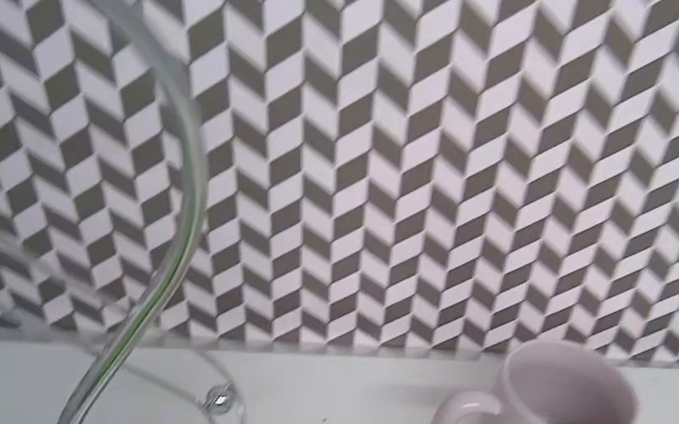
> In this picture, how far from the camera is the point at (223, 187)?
Its depth is about 18.4 in.
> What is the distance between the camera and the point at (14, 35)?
I'd say 16.3 in.
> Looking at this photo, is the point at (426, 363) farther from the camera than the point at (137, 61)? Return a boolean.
true
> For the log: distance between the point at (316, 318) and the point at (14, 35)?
That's roughly 12.1 in.
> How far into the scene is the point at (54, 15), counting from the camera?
Estimated at 16.2 in.
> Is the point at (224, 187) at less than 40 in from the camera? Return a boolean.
true
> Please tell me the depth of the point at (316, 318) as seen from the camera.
20.5 in.
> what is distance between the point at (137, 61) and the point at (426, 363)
13.0 in or so.
